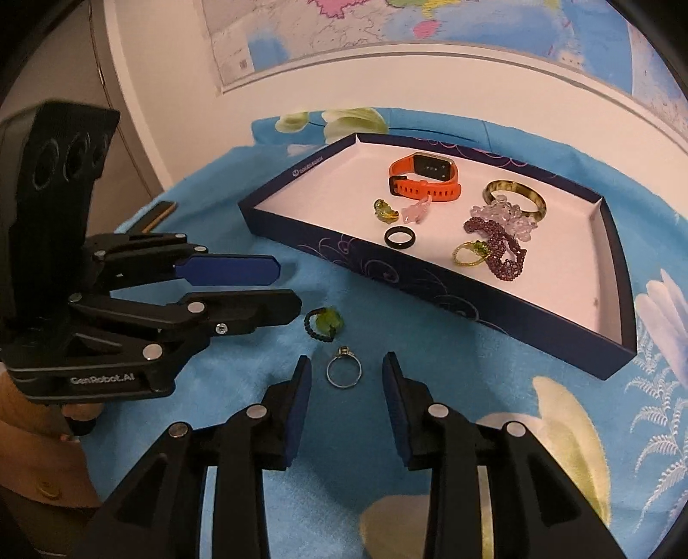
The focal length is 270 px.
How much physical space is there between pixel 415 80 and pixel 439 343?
0.356 metres

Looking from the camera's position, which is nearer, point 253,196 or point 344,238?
point 344,238

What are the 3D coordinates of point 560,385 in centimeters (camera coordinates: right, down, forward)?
(11.4, 4.6, 10.0)

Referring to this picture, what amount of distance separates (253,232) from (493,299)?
0.197 m

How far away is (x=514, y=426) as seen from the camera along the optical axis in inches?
2.52

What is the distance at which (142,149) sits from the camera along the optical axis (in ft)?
2.681

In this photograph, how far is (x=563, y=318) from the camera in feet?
0.301

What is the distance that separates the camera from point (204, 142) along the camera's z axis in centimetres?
64.5

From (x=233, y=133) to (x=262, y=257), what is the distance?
62.4 cm

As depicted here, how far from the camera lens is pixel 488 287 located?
0.111 meters

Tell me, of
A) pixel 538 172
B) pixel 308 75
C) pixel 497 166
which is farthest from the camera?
pixel 308 75

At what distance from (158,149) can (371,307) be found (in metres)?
1.342

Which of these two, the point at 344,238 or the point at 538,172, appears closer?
the point at 344,238

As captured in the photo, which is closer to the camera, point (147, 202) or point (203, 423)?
point (203, 423)

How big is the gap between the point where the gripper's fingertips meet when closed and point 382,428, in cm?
3.4

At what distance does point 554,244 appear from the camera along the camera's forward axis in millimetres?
159

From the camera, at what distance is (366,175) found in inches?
10.20

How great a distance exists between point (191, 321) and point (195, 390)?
7.7 cm

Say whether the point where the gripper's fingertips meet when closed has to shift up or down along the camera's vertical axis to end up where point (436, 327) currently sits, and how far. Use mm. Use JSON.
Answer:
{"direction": "up", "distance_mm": 20}

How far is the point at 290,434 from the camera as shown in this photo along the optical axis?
7.6 cm

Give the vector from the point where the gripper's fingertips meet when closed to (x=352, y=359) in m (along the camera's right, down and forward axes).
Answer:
(0.003, -0.005, 0.006)

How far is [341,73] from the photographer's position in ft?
1.014

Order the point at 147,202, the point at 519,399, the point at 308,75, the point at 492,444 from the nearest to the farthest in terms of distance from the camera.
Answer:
the point at 492,444 → the point at 519,399 → the point at 308,75 → the point at 147,202

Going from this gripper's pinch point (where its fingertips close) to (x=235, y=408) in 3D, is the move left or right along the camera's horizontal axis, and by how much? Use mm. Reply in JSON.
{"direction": "left", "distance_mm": 61}

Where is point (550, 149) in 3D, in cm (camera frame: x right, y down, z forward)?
(25.2, -18.2, 21.2)

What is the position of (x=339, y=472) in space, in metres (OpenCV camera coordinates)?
(-0.002, 0.078, 0.099)

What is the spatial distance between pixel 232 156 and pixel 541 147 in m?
0.503
